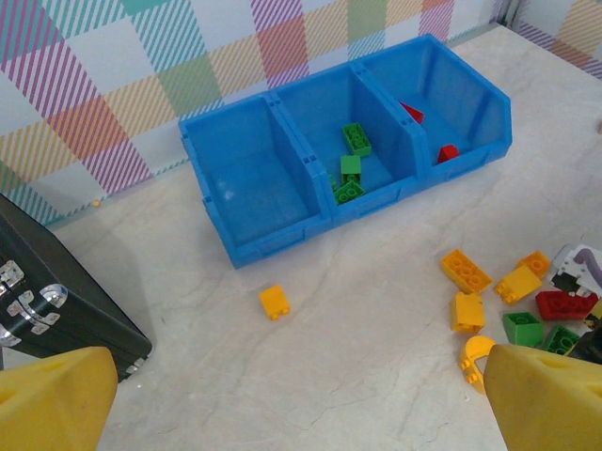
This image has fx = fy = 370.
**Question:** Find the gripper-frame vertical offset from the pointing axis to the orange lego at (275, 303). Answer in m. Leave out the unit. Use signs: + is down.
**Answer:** 0.236

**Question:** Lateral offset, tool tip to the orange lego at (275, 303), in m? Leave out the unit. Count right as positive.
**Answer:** -0.027

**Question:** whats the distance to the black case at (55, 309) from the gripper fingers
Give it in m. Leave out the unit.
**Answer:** 0.315

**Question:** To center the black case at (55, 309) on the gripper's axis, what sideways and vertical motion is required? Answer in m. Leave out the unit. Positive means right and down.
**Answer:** -0.212, 0.134

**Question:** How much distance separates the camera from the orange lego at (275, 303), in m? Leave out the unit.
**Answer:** 0.494

